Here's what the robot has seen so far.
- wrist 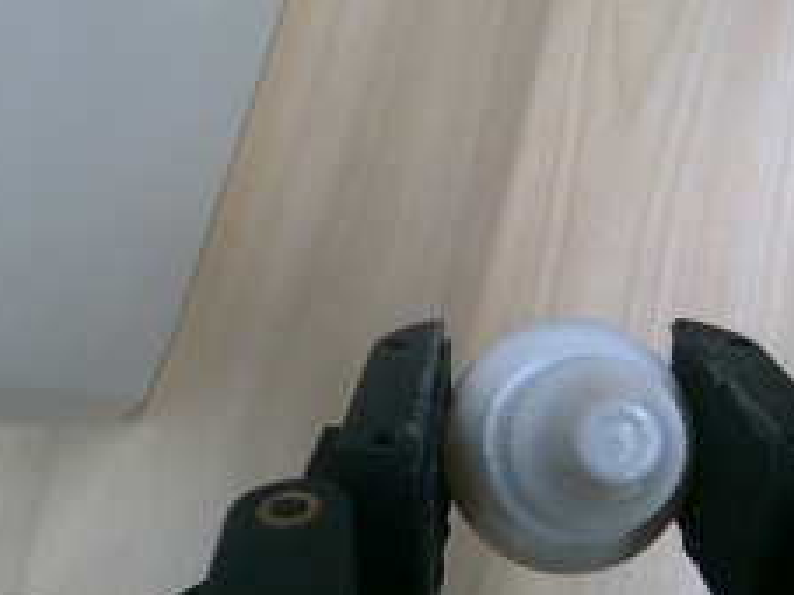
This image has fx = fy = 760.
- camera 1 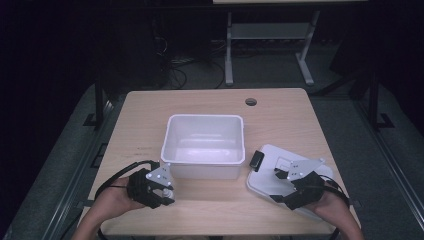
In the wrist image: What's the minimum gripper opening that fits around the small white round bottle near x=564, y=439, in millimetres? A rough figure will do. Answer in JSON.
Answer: {"value_mm": 28}
